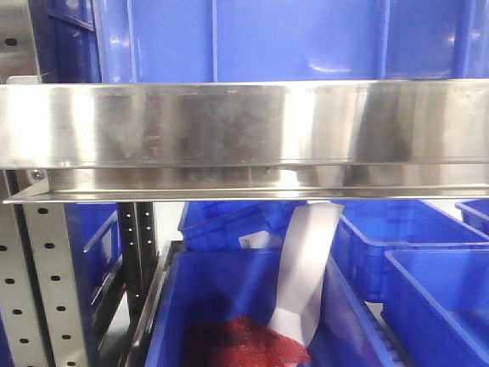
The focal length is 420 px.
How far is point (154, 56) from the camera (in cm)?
34.7
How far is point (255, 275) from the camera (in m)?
0.97
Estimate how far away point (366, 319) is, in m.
0.69
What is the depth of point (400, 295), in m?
0.91
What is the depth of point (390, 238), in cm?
142.2
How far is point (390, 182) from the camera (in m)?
0.39
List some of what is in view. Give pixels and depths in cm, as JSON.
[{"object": "blue bin behind post", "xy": [98, 251], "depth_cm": 111.1}, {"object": "blue bin", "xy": [214, 224], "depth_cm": 100.1}, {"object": "blue bin with red bags", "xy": [186, 289], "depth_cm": 98.3}, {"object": "blue bin", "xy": [437, 307], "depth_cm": 76.1}, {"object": "steel perforated upright post", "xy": [56, 266], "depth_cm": 55.3}, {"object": "blue bin", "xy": [364, 229], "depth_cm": 142.9}]
